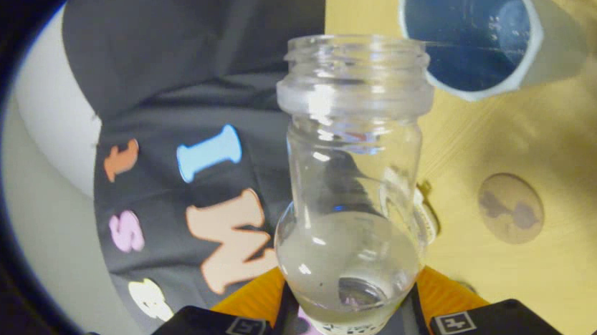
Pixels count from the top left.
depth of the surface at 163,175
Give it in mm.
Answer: 843 millimetres
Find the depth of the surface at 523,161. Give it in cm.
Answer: 13.4 centimetres
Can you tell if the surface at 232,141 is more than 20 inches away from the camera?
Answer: yes
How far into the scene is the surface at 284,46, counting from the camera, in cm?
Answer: 81.7 centimetres
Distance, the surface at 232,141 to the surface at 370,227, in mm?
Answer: 824 millimetres
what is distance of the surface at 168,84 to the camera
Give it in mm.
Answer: 877 millimetres
